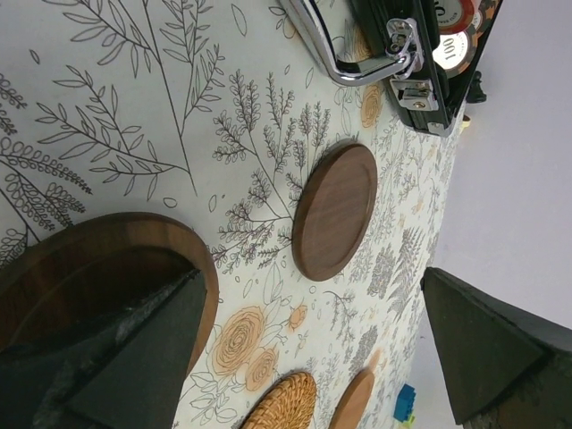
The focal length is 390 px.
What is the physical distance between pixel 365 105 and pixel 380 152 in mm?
48

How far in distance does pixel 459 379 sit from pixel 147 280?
10.1 centimetres

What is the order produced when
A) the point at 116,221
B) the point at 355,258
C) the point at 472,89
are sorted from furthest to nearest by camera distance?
the point at 472,89 > the point at 355,258 > the point at 116,221

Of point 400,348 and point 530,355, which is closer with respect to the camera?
point 530,355

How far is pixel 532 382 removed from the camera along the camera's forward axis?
0.209ft

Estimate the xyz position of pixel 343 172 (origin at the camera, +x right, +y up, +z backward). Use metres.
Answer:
(0.034, 0.025, -0.224)

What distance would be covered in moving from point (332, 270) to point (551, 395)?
0.195 metres

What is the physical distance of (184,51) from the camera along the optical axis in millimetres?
127

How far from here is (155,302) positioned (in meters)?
0.102

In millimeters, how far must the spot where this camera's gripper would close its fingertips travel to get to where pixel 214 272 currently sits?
45

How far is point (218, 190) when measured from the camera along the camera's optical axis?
6.23 inches

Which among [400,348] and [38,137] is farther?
[400,348]

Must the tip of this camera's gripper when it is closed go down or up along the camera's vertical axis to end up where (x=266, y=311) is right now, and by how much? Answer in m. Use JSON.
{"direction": "down", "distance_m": 0.034}

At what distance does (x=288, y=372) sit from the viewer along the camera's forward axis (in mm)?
264

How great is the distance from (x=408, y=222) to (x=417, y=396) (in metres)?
0.491

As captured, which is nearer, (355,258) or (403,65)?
(403,65)

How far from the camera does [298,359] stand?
270mm

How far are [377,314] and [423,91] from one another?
0.249m

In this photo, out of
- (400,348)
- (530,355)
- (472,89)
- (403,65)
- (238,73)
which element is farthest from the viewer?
(400,348)

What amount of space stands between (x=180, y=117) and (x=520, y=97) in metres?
0.403

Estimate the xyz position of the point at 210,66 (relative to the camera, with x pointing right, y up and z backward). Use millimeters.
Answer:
(-26, 51, -137)

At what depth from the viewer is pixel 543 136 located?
39.9 centimetres

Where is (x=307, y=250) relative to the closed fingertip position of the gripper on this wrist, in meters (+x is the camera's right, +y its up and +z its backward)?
(0.002, -0.001, -0.072)

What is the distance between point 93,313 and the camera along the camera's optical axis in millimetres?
121

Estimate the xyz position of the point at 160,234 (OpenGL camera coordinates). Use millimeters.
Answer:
(-43, -7, -136)

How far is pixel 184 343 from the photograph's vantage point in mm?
116

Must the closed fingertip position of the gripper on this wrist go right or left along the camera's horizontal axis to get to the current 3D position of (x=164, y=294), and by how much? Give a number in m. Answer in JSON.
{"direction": "left", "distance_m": 0.044}
